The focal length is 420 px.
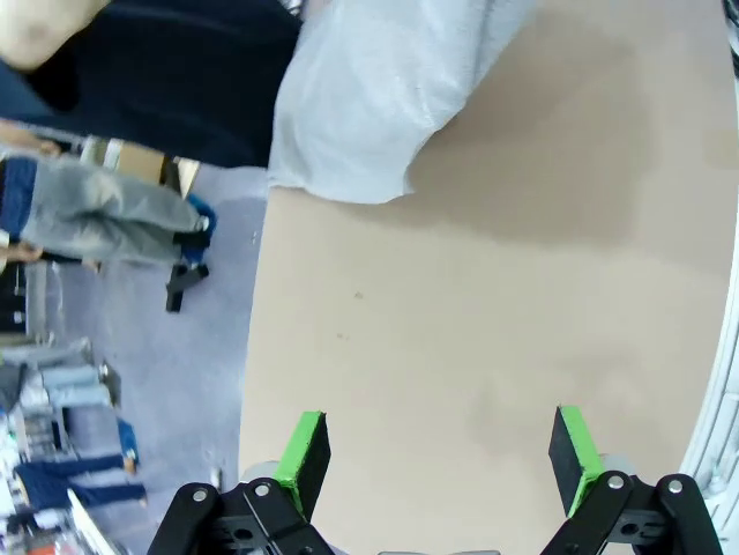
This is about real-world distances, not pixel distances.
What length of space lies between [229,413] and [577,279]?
1983 millimetres

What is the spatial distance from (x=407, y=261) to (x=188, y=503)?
399mm

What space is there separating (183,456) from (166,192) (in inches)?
62.31

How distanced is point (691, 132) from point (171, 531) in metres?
0.466

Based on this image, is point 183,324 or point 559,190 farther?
point 183,324

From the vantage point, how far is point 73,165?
1.462 metres

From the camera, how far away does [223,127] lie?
22.26 inches

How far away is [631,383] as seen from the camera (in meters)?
0.335

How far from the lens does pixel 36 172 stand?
129.4 centimetres

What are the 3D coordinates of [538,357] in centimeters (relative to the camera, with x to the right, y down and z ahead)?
(16.9, 7.4, 38.7)

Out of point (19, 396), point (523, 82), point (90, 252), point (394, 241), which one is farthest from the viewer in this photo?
point (19, 396)

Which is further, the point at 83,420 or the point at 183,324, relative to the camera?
the point at 83,420

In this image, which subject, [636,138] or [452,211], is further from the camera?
[452,211]

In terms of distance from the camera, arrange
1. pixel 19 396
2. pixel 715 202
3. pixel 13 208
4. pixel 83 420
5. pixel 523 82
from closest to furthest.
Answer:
pixel 715 202 → pixel 523 82 → pixel 13 208 → pixel 19 396 → pixel 83 420

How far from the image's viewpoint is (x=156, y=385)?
2399 mm

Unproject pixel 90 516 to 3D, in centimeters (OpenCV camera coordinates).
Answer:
(-119.5, 100.1, 130.4)

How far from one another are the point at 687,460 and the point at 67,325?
182.83 inches

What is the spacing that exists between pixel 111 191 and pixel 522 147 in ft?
5.887

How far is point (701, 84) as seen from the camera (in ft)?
0.934

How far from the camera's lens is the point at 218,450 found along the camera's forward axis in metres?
2.058

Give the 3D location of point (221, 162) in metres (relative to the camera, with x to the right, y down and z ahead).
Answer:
(-0.240, -0.197, 0.633)

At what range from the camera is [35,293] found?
3811mm

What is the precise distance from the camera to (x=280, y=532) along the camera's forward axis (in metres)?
0.080
